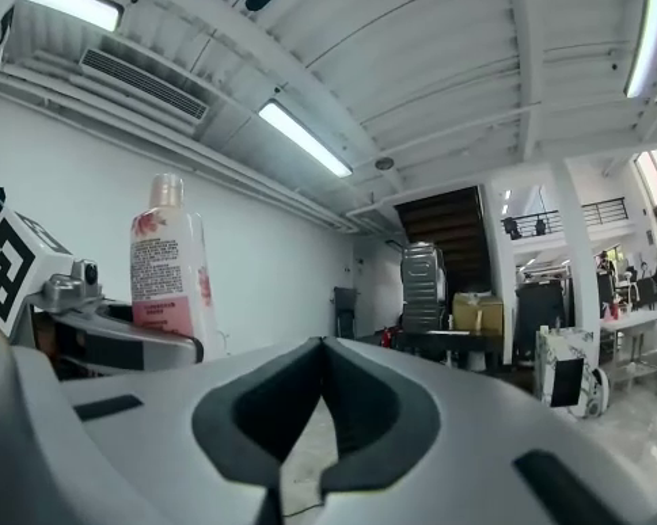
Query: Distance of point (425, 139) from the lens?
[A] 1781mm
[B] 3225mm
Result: [A]
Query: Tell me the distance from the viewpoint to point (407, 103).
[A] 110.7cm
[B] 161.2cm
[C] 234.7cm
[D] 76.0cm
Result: [B]
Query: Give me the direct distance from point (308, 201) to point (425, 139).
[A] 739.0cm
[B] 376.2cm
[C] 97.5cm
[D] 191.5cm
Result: [D]
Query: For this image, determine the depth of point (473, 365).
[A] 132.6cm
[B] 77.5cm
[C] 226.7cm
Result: [C]
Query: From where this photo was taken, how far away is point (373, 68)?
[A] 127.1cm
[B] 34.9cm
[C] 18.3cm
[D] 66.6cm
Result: [A]
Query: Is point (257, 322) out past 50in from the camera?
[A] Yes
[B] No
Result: [A]
